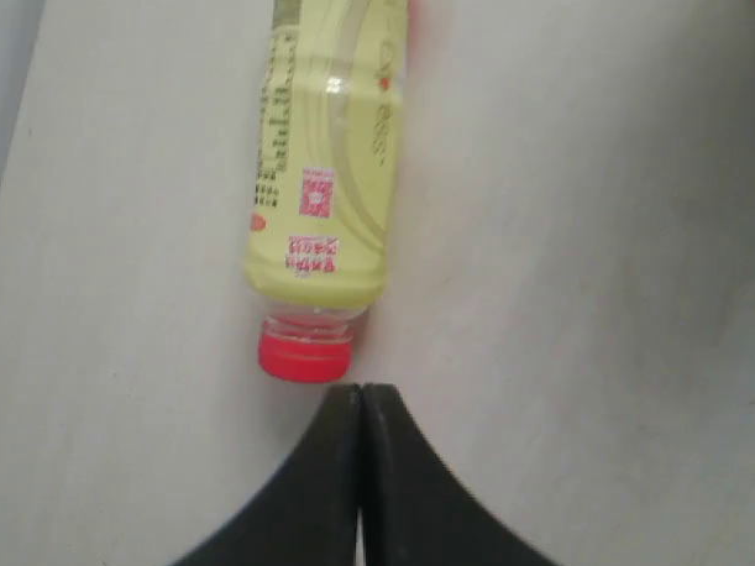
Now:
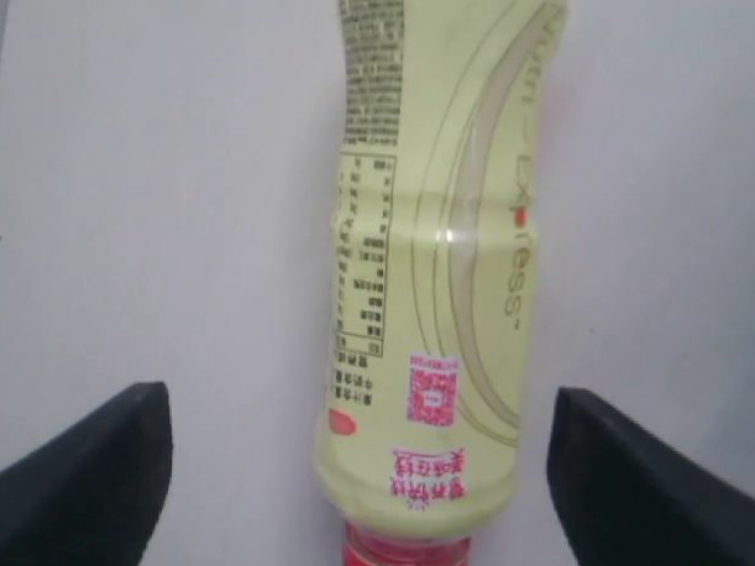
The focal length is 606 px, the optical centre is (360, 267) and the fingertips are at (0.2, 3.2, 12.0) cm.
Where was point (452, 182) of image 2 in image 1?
[333, 48]
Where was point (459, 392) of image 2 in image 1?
[334, 196]
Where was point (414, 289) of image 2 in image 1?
[306, 122]
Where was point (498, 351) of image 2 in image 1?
[366, 176]
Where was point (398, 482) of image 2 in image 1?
[290, 258]
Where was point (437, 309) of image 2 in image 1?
[320, 136]
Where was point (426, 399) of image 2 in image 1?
[311, 199]
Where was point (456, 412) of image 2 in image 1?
[332, 209]
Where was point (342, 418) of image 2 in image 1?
[258, 218]
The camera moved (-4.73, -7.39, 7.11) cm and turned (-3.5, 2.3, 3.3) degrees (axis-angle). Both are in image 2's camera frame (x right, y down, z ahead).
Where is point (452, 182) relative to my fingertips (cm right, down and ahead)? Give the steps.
In image 1: (333, 48)
Lens distortion: small
Without the rotation = (333, 48) rotated by (3.5, -2.3, -3.3) degrees = (294, 7)
Disparity in y = 7 - 182 = -175 px
Pixels from centre = 7 - 267 = -260 px
Depth = (focal length * move down - pixels from centre * move ahead) / disparity = (606 * (-7.39) - (-260) * 7.11) / (-175) = (-4478.34 - (-1848.6)) / (-175) = -2629.74 / (-175) = 15.0 cm
Right of the camera = (x - centre x) * depth / focal length = (452 - 360) * 15.0 / 606 = 2.3 cm
Down from the camera = (y - centre y) * depth / focal length = (182 - 267) * 15.0 / 606 = -2.1 cm
From the fingertips = (right, down, depth) - fingertips = (2.3, -2.1, 15.0) - (0.2, 3.2, 12.0) = (2.1, -5.3, 3.0) cm
Between the fingers? no
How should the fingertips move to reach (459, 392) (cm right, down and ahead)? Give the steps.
In image 1: (334, 196)
Lens distortion: small
Without the rotation = (334, 196) rotated by (3.5, -2.3, -3.3) degrees = (304, 160)
Disparity in y = 160 - 392 = -232 px
Pixels from centre = 160 - 267 = -107 px
Depth = (focal length * move down - pixels from centre * move ahead) / disparity = (606 * (-7.39) - (-107) * 7.11) / (-232) = (-4478.34 - (-760.77)) / (-232) = -3717.57 / (-232) = 16.0 cm
Right of the camera = (x - centre x) * depth / focal length = (459 - 360) * 16.0 / 606 = 2.6 cm
Down from the camera = (y - centre y) * depth / focal length = (392 - 267) * 16.0 / 606 = 3.3 cm
From the fingertips = (right, down, depth) - fingertips = (2.6, 3.3, 16.0) - (0.2, 3.2, 12.0) = (2.4, 0.1, 4.0) cm
Between the fingers? no
